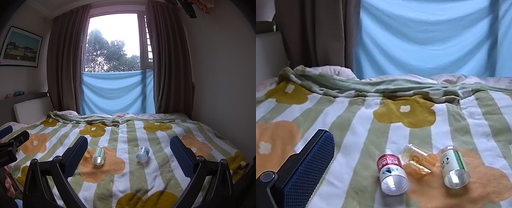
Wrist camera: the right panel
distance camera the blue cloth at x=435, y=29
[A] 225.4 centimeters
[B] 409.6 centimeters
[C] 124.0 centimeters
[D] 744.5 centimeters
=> C
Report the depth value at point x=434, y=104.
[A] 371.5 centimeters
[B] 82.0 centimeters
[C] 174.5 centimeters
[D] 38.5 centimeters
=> B
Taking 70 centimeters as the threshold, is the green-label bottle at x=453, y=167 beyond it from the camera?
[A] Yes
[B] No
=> B
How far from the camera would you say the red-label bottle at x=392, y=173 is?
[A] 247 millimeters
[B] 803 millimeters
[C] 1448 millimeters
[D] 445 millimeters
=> D
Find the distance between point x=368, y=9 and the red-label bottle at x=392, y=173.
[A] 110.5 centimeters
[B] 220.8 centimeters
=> A
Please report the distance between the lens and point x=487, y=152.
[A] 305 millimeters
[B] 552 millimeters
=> B
